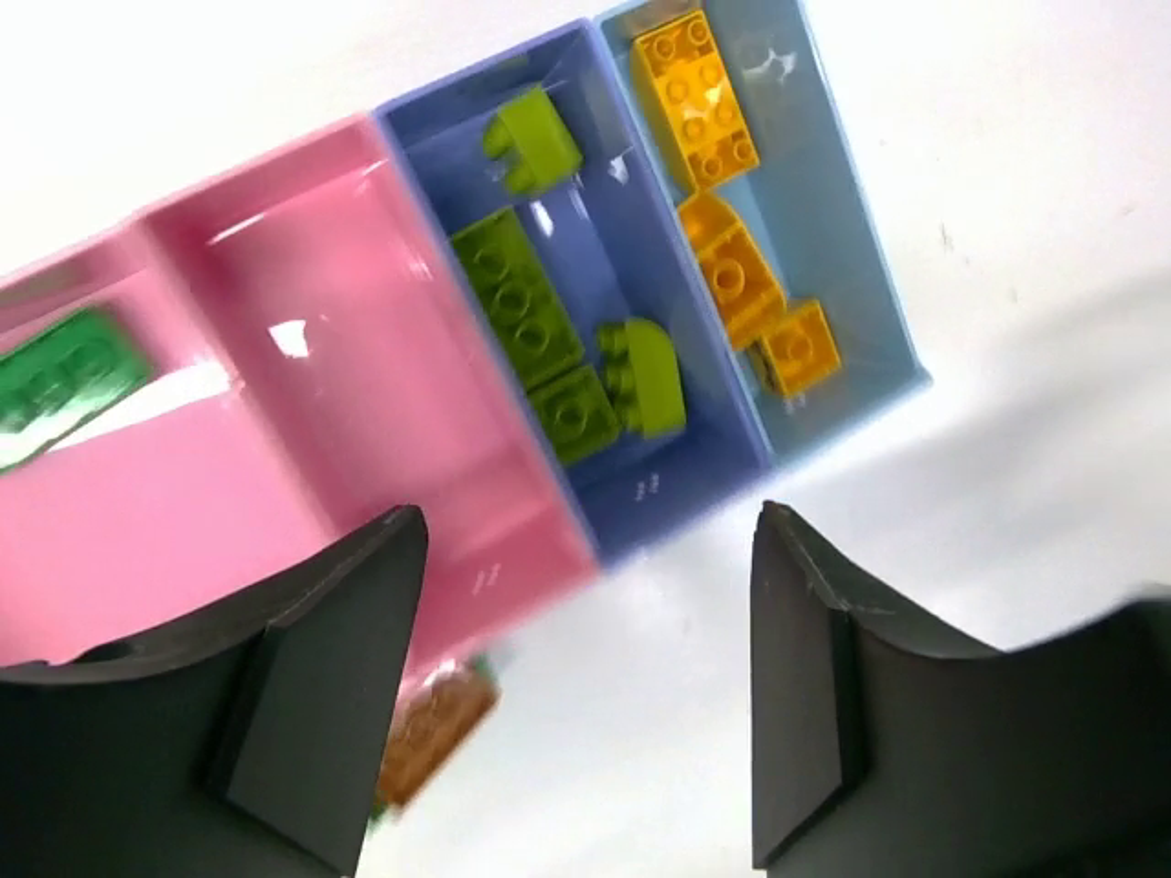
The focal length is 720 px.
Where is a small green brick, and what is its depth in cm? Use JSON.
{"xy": [79, 366], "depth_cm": 24.9}
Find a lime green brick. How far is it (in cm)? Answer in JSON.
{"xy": [535, 330], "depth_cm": 28.1}
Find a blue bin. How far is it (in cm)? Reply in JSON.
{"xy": [604, 233], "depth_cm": 29.3}
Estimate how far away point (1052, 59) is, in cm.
35.5
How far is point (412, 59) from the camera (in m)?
0.272
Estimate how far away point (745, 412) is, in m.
0.263
